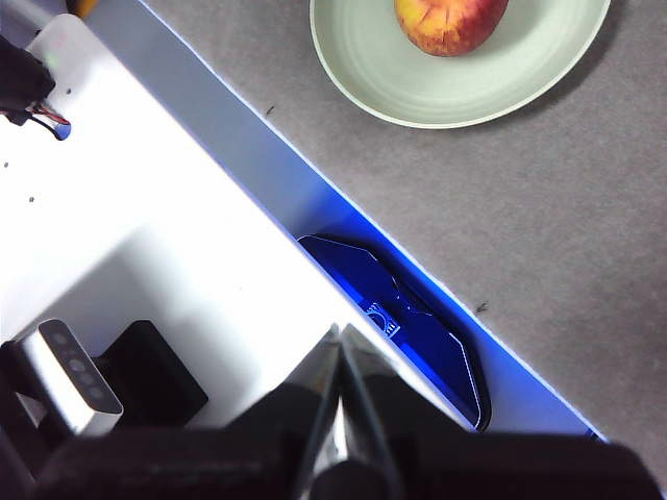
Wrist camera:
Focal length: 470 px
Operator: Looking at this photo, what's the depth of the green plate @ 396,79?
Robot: 34.3 cm
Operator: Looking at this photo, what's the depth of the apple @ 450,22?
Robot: 29.0 cm
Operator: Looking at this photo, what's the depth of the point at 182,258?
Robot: 37.4 cm
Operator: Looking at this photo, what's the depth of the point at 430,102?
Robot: 33.1 cm
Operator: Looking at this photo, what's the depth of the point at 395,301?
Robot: 95.2 cm
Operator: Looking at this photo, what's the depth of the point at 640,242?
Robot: 28.7 cm
